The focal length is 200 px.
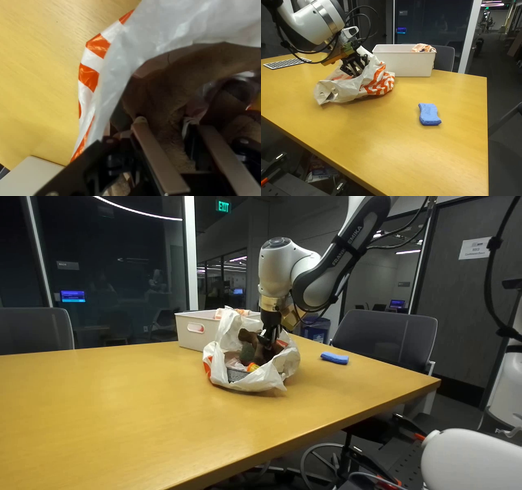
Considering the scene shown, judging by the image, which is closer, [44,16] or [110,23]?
[110,23]

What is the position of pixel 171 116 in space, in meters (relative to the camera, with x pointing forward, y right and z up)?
(0.150, 0.030, -0.014)

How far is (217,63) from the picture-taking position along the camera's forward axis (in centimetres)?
13.8

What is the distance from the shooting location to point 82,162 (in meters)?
0.09

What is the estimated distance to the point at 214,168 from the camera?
100 millimetres

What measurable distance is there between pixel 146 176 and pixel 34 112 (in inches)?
14.15

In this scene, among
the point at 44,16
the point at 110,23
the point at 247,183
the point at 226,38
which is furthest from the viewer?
the point at 44,16

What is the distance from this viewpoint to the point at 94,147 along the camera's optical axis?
107 millimetres

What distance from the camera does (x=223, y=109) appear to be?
0.507 feet

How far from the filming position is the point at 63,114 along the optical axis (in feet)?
1.19

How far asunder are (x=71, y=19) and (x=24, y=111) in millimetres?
247

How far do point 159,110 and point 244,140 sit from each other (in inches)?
2.20

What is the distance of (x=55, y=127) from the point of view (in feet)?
1.30

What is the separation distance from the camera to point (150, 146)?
106mm

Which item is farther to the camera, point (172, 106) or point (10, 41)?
point (10, 41)

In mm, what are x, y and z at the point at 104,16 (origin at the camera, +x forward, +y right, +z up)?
(236, -31, 96)

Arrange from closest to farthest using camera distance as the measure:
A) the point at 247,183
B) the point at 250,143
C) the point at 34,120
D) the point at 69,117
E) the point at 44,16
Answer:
the point at 247,183 → the point at 250,143 → the point at 44,16 → the point at 69,117 → the point at 34,120

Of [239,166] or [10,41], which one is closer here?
[239,166]

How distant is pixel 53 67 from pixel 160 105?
0.23m

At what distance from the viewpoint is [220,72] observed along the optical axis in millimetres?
139

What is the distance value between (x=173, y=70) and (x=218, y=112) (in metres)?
0.05

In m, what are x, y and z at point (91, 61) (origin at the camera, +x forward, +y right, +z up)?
(0.216, -0.043, 0.039)

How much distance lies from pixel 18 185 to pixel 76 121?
0.22 meters
